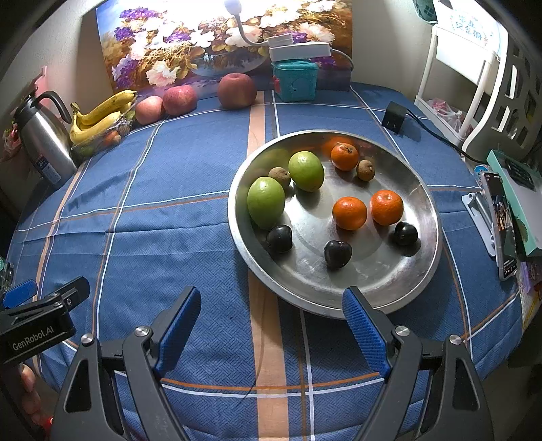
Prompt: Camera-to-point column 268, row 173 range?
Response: 24.1 centimeters.

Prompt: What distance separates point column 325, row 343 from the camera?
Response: 15.8 centimeters.

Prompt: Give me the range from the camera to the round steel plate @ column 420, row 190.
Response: 20.0 centimeters.

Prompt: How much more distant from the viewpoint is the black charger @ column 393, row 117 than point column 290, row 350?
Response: 12.4 centimeters.

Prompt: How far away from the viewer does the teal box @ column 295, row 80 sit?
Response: 31.2 centimeters.

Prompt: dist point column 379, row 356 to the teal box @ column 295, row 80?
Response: 41.9 centimeters.

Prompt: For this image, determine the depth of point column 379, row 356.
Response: 6.2 centimeters.

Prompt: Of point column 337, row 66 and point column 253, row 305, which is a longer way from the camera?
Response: Point column 337, row 66.

